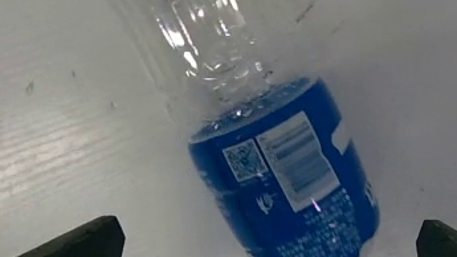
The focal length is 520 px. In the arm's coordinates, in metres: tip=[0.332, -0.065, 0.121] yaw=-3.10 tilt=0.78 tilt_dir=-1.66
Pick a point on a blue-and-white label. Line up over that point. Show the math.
Blue-and-white label: pixel (282, 171)
Where the gripper would land: (255, 200)
Offset right in the picture ≈ 0.010 m
Offset up in the picture ≈ 0.011 m
Picture right, in the arm's axes = (cos(yaw), sin(yaw)) = (cos(-3.10), sin(-3.10)) = (-0.999, -0.042)
Picture up, in the arm's axes = (-sin(yaw), cos(yaw)) = (0.042, -0.999)
Move = offset right × picture right + offset up × picture up = 0.010 × (-0.999, -0.042) + 0.011 × (0.042, -0.999) = (-0.010, -0.011) m
Goal = tip + move = (0.332, -0.065) + (-0.010, -0.011) = (0.322, -0.076) m
Distance to move = √((-0.010)² + (-0.011)²) = 0.015 m
Lined up to begin with (within 0.02 m)? 0.015 < 0.02, so yes
